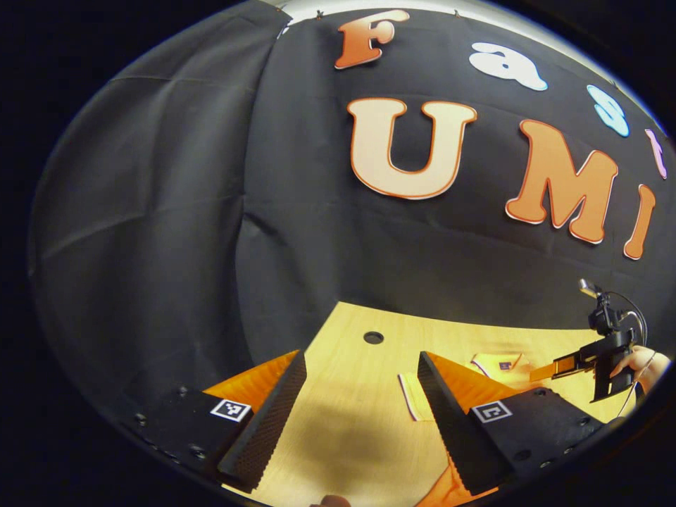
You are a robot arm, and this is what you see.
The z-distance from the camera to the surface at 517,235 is 18 inches.
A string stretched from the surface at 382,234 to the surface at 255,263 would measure 15 inches.
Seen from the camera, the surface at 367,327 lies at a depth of 25 inches.
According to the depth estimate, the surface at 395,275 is 26 inches from the camera.
